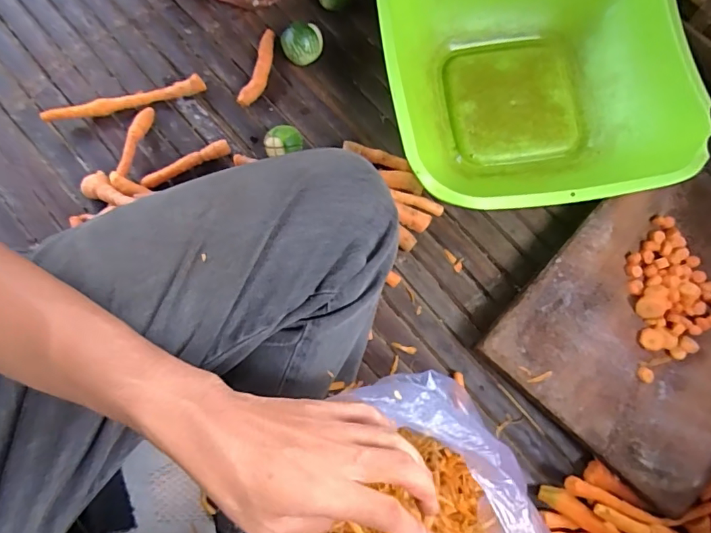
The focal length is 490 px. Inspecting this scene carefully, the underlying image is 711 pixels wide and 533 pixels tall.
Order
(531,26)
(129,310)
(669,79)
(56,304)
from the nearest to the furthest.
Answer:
(56,304)
(129,310)
(669,79)
(531,26)

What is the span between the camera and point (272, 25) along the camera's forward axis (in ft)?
1.876

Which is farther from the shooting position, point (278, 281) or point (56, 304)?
point (278, 281)

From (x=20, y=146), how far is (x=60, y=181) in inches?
2.50

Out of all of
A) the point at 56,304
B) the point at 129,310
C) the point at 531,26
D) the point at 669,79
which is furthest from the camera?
the point at 531,26

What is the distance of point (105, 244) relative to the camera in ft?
1.170

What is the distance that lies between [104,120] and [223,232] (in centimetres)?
29.8

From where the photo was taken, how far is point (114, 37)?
561 millimetres

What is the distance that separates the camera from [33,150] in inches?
20.91

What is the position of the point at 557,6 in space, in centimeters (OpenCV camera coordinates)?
(21.5, -27.7, 53.1)

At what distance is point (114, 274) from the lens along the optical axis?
0.349 m

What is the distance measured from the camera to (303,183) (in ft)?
1.179

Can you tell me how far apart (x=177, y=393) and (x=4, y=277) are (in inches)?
5.08

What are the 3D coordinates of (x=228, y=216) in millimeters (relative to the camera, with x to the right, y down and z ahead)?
(-93, -37, 357)

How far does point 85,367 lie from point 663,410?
491 mm

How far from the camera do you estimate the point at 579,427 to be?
450 mm

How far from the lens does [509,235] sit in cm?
52.4

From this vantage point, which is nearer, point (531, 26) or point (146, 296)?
point (146, 296)

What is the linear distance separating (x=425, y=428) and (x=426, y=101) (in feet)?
1.177

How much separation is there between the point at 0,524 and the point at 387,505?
246 mm

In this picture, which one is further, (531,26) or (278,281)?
(531,26)

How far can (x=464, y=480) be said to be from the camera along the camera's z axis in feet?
1.498

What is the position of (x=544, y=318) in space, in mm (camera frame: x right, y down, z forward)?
(180, 49, 474)
